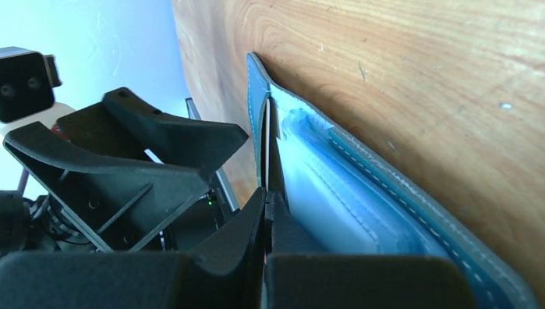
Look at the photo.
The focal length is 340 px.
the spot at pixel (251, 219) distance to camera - 4.1 in
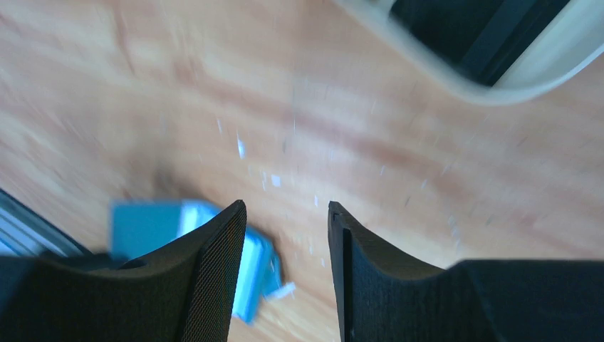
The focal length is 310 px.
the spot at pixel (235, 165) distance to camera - 10.9 in
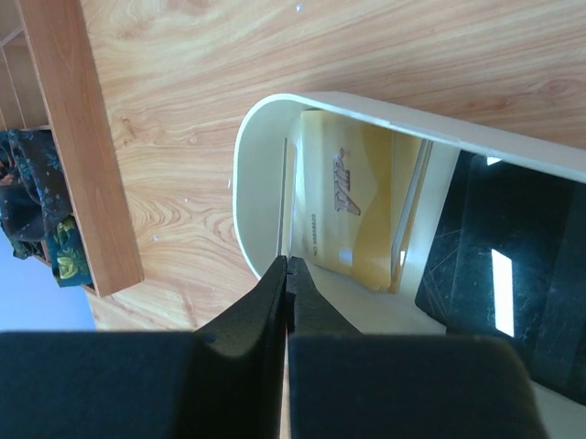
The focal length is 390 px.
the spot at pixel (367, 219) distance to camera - 7.6 in
